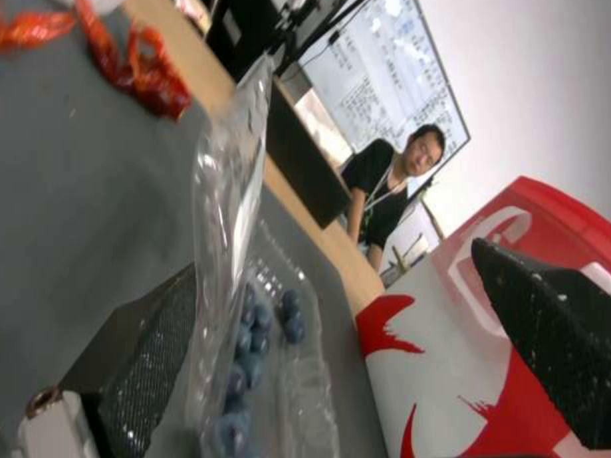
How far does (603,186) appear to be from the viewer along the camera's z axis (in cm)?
309.4

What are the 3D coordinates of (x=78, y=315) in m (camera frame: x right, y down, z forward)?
(-0.107, 0.031, 0.153)

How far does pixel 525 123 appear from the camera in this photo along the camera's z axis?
277.5 cm

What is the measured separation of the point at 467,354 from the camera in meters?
0.340

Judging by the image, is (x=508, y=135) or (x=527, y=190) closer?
(x=527, y=190)

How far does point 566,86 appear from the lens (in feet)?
8.850

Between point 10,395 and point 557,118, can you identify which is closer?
point 10,395

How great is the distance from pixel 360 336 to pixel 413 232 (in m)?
2.725

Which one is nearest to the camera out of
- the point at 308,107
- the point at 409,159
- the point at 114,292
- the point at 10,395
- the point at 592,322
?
the point at 592,322

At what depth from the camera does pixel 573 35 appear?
2557mm

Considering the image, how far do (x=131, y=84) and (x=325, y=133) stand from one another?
39.4 centimetres

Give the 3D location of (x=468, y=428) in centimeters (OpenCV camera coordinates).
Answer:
(15.7, 14.5, 30.9)

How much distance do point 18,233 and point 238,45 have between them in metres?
2.265

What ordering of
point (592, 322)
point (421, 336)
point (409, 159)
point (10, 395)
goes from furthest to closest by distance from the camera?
1. point (409, 159)
2. point (421, 336)
3. point (10, 395)
4. point (592, 322)

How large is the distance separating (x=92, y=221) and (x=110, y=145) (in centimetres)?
6.6

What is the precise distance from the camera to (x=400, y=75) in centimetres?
252.0

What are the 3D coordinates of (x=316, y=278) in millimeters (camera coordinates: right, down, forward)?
(15, 53, 464)

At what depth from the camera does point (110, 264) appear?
0.182 m

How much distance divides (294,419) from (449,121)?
287.7 cm

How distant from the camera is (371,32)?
235.5cm

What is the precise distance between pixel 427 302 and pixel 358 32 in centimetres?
223.9

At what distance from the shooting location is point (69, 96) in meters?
0.223

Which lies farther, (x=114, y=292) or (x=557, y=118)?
(x=557, y=118)
